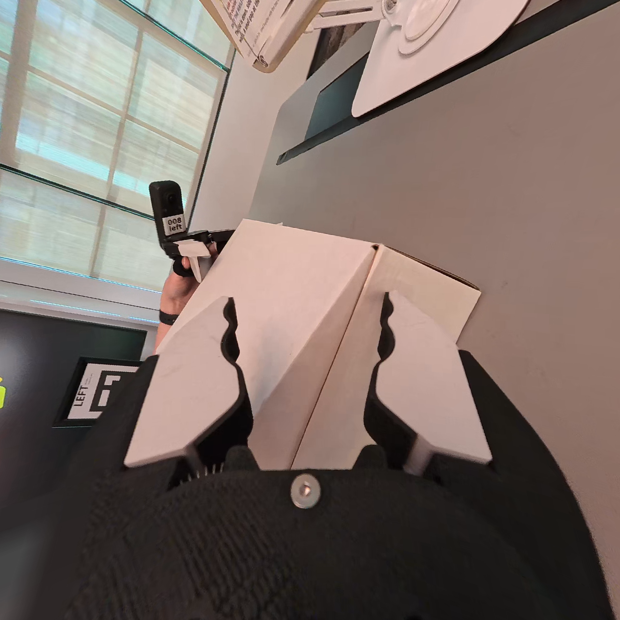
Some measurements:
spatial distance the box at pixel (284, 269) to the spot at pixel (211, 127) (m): 3.09
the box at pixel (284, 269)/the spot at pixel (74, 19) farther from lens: spot at pixel (74, 19)
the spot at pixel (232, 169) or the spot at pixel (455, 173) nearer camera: spot at pixel (455, 173)
